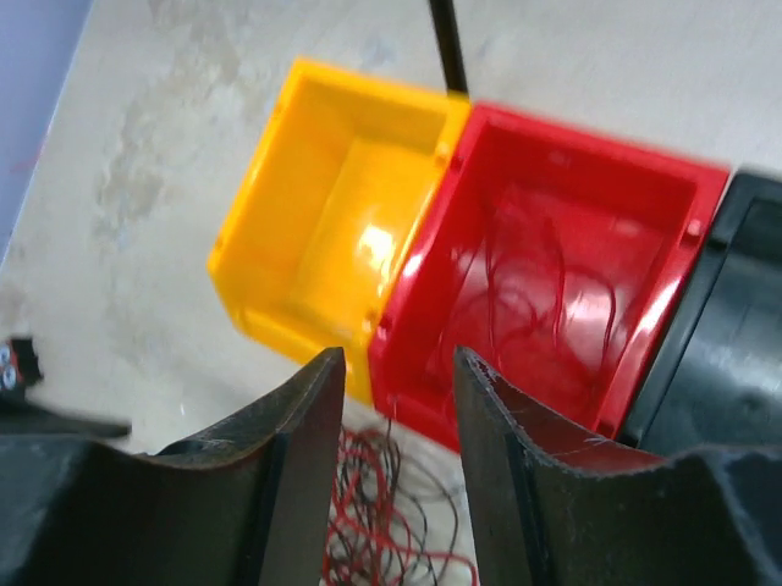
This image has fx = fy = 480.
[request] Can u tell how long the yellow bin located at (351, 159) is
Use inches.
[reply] Maybe 7.0 inches.
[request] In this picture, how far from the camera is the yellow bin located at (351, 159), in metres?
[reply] About 0.354 metres from the camera.
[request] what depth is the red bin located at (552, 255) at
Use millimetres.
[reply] Maybe 294 millimetres.
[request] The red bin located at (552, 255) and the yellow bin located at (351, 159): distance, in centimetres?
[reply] About 16.2 centimetres.
